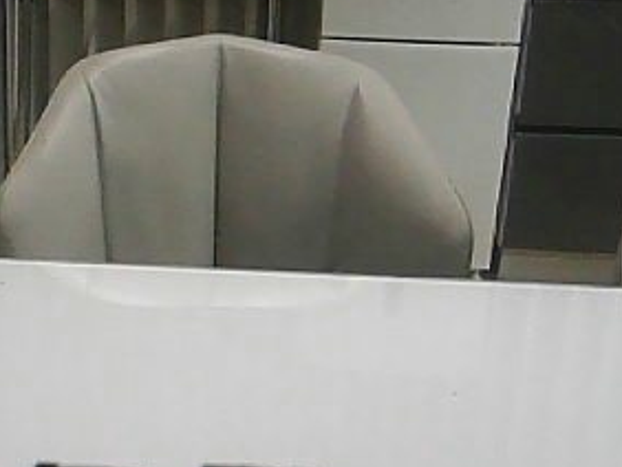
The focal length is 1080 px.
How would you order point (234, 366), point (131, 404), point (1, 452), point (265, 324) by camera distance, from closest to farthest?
point (1, 452) < point (131, 404) < point (234, 366) < point (265, 324)

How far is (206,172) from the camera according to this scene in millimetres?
1209

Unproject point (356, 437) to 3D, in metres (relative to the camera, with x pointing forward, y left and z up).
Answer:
(0.618, -0.026, -0.116)

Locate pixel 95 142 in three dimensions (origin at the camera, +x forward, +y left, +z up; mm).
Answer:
(1149, 230, 99)

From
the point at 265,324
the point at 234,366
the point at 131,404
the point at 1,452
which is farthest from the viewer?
the point at 265,324

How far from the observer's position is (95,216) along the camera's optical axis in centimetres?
114.2

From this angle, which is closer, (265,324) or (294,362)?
(294,362)

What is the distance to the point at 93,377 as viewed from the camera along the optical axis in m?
0.676

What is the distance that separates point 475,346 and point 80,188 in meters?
0.511

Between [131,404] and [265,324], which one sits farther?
[265,324]

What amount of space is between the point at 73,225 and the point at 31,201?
2.44 inches

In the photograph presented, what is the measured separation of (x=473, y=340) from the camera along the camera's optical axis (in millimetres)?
794

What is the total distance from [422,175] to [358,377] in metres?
0.472

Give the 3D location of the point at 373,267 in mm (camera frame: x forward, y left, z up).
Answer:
(1147, -65, -36)

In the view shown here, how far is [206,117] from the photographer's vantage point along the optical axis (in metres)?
1.210

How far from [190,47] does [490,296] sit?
0.501 m

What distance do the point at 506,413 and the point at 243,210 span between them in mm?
584

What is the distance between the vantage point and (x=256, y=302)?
2.779 feet

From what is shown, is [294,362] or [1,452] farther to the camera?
[294,362]

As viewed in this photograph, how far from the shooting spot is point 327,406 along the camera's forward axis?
0.657 metres

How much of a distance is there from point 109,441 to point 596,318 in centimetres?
43.0

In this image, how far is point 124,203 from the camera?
116.3 cm

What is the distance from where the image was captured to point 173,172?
118.9 centimetres
